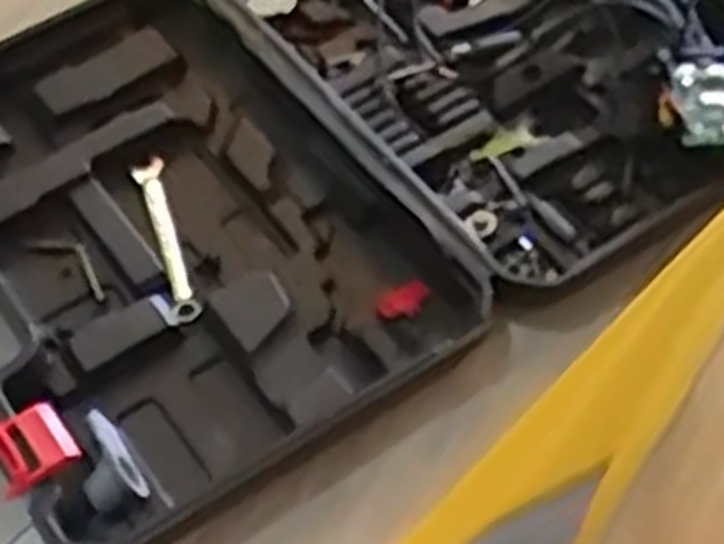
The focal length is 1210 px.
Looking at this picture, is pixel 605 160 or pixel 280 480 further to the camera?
pixel 605 160

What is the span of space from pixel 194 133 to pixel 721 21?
399 millimetres

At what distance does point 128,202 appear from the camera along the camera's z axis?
0.870 m

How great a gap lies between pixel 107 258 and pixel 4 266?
0.234ft

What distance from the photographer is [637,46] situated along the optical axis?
3.041ft

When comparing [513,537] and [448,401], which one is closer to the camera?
[513,537]

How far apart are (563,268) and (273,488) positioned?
0.251 m

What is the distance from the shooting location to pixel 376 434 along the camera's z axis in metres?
0.783

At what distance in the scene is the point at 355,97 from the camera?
91.2 cm

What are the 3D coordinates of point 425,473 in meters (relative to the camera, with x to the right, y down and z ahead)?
(0.040, 0.129, 0.783)

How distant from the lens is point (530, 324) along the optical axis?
83.0 cm

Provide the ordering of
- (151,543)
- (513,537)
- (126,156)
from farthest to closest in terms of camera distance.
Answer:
(126,156), (151,543), (513,537)

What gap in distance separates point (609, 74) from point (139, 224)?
35.5cm

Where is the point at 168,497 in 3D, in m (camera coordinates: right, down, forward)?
(-0.121, 0.141, 0.747)

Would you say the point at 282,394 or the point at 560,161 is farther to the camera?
the point at 560,161

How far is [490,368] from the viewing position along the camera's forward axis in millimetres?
793

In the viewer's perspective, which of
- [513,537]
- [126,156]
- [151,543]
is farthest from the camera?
[126,156]

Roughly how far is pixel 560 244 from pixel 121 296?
0.995ft

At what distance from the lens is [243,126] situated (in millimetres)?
897

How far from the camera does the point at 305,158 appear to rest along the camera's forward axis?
34.73 inches

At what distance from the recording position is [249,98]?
0.910 m

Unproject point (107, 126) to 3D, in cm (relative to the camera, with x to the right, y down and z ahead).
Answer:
(-18.9, -10.8, 89.0)

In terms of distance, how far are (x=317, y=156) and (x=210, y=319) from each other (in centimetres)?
15.5
